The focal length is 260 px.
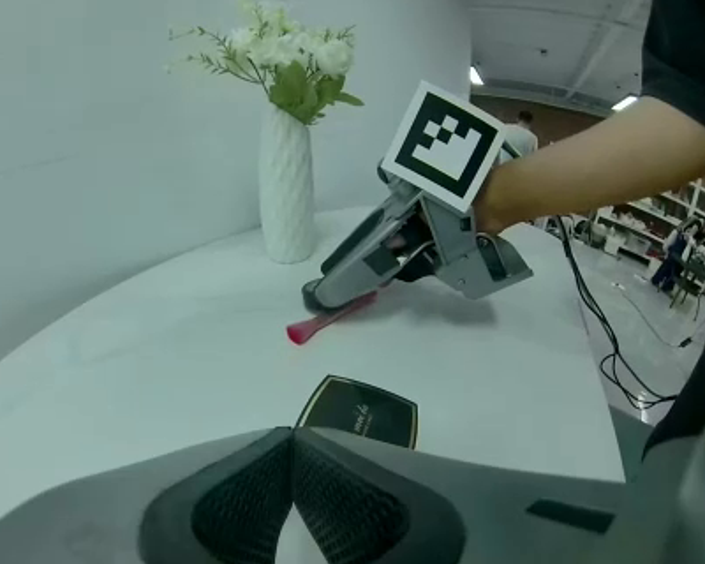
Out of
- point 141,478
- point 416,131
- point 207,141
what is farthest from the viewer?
point 207,141

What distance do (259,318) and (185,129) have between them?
306mm

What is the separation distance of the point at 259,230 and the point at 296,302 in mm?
253

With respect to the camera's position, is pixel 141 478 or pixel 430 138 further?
pixel 430 138

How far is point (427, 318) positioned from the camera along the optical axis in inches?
10.71

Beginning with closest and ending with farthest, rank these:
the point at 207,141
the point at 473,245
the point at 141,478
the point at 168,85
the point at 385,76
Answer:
the point at 141,478, the point at 473,245, the point at 168,85, the point at 207,141, the point at 385,76

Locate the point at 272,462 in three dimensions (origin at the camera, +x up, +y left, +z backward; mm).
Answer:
(-67, 27, -82)

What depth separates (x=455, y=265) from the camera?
0.726 ft

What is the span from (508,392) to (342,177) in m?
0.620

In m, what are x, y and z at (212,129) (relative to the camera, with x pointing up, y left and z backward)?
(0.244, 0.204, -0.345)

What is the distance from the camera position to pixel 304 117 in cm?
27.9

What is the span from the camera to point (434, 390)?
0.191m

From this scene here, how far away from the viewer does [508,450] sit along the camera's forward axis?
15.1 centimetres

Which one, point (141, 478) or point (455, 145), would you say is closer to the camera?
point (141, 478)

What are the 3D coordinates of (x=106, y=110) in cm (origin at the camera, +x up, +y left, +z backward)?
(22.4, 28.3, -20.6)

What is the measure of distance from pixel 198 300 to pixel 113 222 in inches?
6.84

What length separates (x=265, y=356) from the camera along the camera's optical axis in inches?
7.98

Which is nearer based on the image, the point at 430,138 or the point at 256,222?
the point at 430,138

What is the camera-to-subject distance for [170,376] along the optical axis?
16.8 cm

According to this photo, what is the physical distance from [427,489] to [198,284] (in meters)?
0.313

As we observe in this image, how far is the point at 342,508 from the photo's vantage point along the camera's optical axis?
7.2cm

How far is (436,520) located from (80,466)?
0.200m

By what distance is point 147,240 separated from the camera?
0.306m
